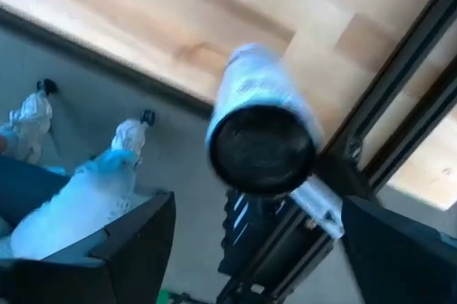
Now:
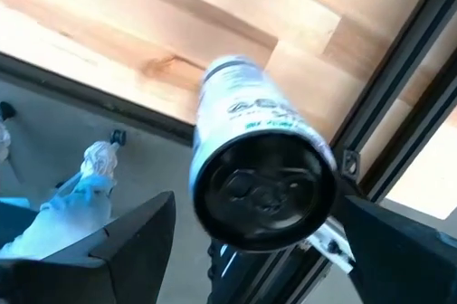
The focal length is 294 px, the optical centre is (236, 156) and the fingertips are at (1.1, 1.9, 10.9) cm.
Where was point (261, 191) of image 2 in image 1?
[260, 150]
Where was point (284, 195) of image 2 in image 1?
[276, 156]
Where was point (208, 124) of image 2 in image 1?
[224, 100]
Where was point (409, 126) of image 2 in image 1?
[415, 117]
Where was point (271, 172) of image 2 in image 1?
[267, 137]
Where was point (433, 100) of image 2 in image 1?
[437, 95]
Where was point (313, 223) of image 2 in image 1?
[298, 180]
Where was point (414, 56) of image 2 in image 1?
[419, 54]
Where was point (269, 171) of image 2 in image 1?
[265, 136]
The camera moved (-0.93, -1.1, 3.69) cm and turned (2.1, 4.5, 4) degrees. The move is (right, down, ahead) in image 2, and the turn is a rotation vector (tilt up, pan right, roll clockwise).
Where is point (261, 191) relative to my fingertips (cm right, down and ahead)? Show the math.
Match in image 1: (260, 150)
Lens distortion: small
Without the rotation = (260, 150) rotated by (-2.1, -4.5, -4) degrees = (237, 160)
Shift in y = 160 - 191 = -31 px
Pixels from centre = 160 - 156 = 4 px
Depth = (focal length * move down - pixels from centre * move ahead) / shift = (294 * (-1.1) - 4 * 3.69) / (-31) = (-323.4 - 14.76) / (-31) = -338.16 / (-31) = 10.9 cm
Right of the camera = (x - centre x) * depth / focal length = (261 - 236) * 10.9 / 294 = 0.9 cm
Down from the camera = (y - centre y) * depth / focal length = (191 - 156) * 10.9 / 294 = 1.3 cm
From the fingertips = (right, down, depth) - fingertips = (0.9, 1.3, 10.9) - (1.1, 1.9, 10.9) = (-0.2, -0.6, 0.0) cm
Between the fingers? yes
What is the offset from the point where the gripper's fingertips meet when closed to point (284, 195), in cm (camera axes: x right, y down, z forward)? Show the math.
Match in image 1: (276, 156)
Lens distortion: small
Without the rotation = (276, 156) rotated by (-2.1, -4.5, -4) degrees = (253, 165)
Shift in x = 253 - 284 = -31 px
Pixels from centre = 253 - 236 = 17 px
Depth = (focal length * move right - pixels from centre * move ahead) / shift = (294 * (-0.93) - 17 * 3.69) / (-31) = (-273.42 - 62.73) / (-31) = -336.15 / (-31) = 10.8 cm
Right of the camera = (x - centre x) * depth / focal length = (284 - 236) * 10.8 / 294 = 1.8 cm
Down from the camera = (y - centre y) * depth / focal length = (195 - 156) * 10.8 / 294 = 1.4 cm
From the fingertips = (right, down, depth) - fingertips = (1.8, 1.4, 10.8) - (1.1, 1.9, 10.9) = (0.7, -0.5, -0.1) cm
Between the fingers? yes
